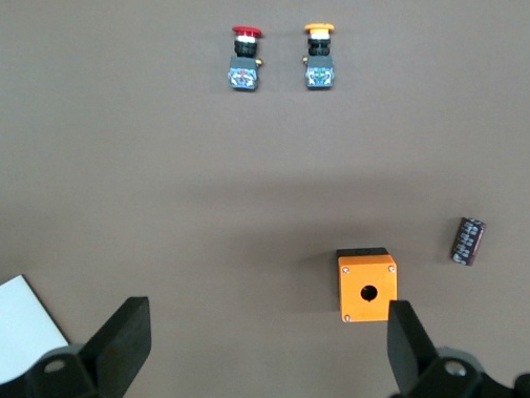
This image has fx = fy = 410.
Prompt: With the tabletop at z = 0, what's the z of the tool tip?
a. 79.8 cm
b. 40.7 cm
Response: b. 40.7 cm

